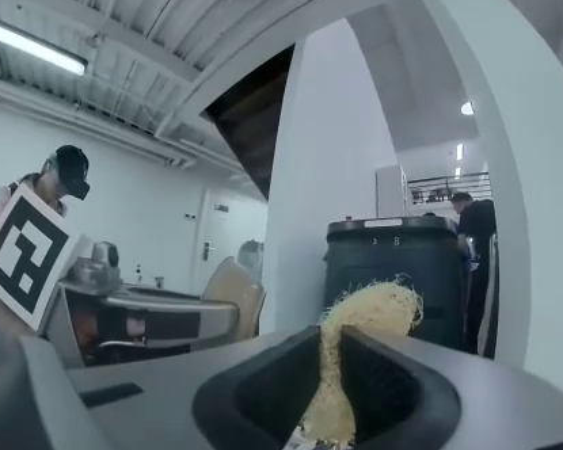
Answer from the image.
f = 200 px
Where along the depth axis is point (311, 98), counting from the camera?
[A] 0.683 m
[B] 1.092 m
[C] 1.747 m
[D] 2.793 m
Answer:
B
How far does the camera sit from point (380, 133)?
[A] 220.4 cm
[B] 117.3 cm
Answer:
A
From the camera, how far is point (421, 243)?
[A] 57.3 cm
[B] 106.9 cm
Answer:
A
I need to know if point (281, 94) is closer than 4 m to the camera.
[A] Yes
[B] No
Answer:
A
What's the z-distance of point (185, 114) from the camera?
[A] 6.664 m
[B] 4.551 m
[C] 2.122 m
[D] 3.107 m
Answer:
C
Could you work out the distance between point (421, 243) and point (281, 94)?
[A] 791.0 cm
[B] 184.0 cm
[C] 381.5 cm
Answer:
B
